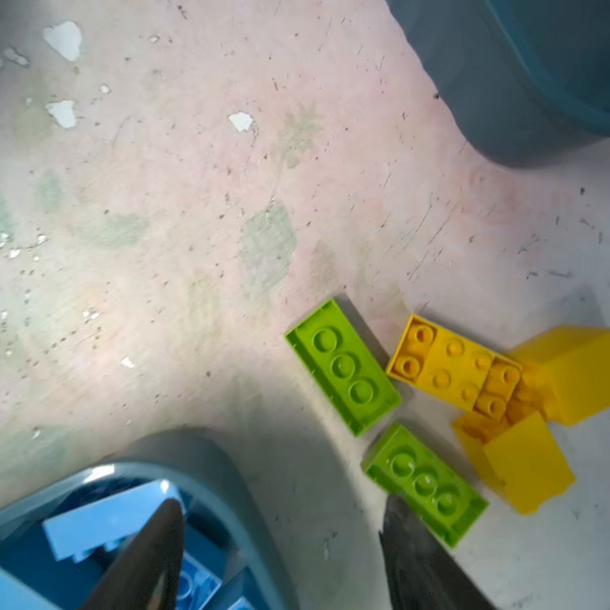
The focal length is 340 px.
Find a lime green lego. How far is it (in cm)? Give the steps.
Position in the image: (324, 339)
Endpoints: (307, 316), (380, 418)
Apparent size = sqrt((380 - 307)^2 + (418 - 316)^2) = 125 px
Real size ≈ 6.3 cm
Depth = focal length * real size / apparent size = 340 * 6.3 / 125 = 17.1 cm
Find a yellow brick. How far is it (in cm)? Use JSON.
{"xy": [578, 375], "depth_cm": 16.4}
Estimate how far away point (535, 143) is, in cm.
14.7
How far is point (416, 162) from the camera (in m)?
0.187
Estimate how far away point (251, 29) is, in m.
0.183
